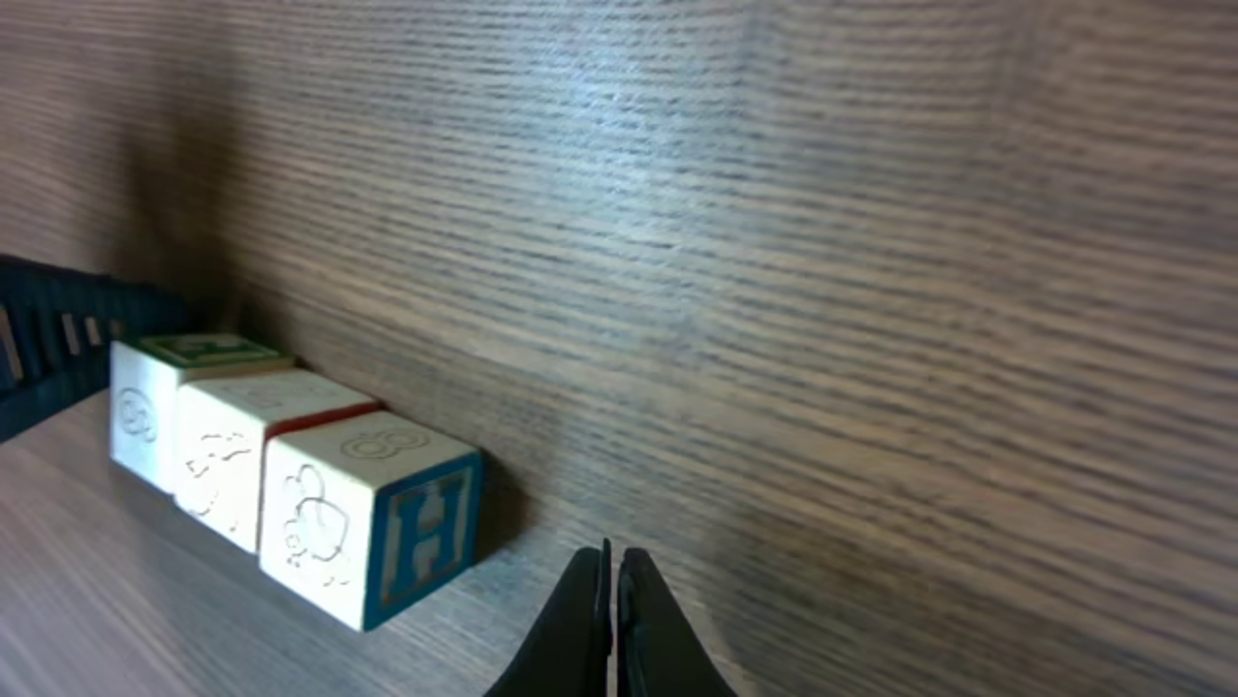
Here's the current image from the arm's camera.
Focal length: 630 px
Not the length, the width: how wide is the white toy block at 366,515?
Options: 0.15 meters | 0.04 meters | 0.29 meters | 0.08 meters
0.04 meters
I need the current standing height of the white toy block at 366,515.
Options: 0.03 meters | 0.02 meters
0.03 meters
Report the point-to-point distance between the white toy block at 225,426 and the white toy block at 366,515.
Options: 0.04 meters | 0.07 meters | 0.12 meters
0.04 meters
